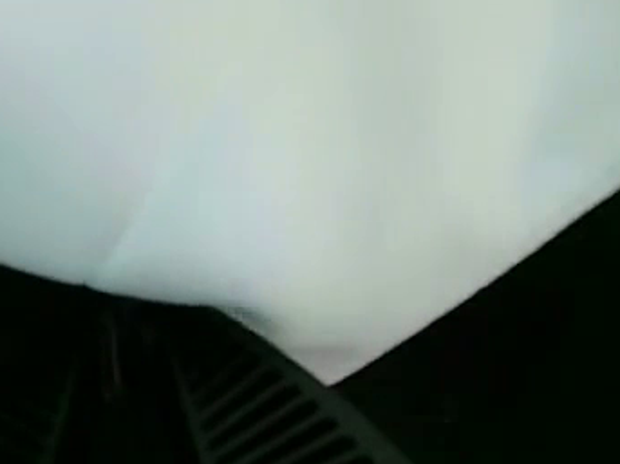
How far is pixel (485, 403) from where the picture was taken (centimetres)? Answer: 15.4
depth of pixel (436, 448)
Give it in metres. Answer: 0.161
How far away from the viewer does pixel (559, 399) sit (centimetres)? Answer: 15.5
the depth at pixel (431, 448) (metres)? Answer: 0.161
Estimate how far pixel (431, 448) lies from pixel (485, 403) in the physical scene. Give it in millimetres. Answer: 15
